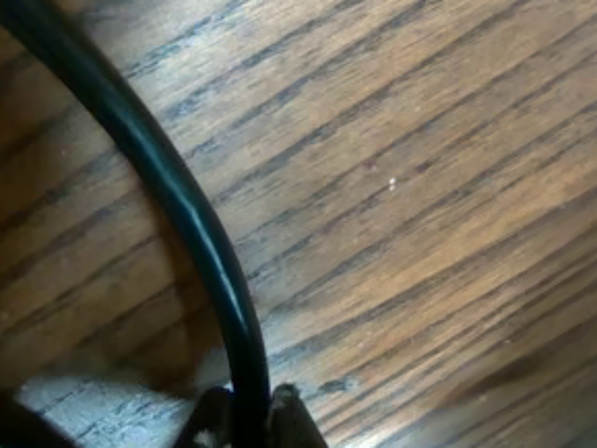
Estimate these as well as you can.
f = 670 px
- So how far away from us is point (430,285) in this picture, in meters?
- Approximately 0.113 m.
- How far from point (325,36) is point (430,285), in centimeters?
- Around 4.8 cm, point to point.
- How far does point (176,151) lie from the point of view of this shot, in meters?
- Close to 0.081 m.
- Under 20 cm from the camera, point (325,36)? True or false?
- True.
